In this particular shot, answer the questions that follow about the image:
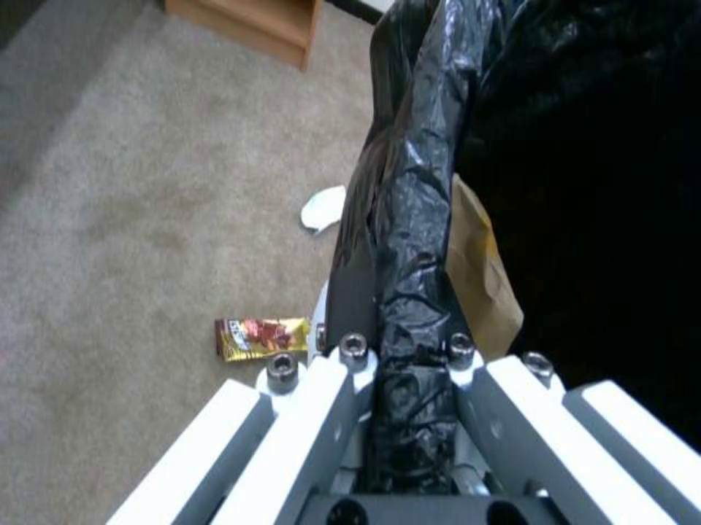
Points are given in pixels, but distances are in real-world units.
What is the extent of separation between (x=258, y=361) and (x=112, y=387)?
21.5 centimetres

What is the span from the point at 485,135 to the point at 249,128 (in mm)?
747

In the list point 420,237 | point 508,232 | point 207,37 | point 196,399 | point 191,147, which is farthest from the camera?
point 207,37

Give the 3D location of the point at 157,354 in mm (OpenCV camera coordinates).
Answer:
(-311, 110, 564)

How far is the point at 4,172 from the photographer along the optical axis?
0.60 metres

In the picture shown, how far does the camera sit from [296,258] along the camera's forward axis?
74.6 cm

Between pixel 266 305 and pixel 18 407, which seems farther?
pixel 266 305

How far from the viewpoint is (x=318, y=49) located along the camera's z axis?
1123mm

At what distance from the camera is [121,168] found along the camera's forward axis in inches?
26.92

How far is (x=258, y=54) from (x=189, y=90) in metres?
0.24

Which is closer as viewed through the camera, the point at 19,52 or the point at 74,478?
the point at 74,478

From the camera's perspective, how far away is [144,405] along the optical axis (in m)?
0.53

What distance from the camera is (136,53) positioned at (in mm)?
818

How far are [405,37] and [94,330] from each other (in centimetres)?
59.4

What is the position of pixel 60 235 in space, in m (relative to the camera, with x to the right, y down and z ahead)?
(-0.488, -0.035, 0.589)

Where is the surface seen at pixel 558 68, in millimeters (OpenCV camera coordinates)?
(112, -79, 190)

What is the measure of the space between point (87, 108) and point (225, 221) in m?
0.33

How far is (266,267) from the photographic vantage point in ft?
2.33

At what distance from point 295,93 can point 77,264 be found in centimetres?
61.5

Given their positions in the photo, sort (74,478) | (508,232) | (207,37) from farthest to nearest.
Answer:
(207,37), (74,478), (508,232)

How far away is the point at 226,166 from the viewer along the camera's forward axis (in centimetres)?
78.2

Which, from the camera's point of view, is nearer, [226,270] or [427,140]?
[427,140]

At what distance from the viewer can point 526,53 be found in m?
0.18
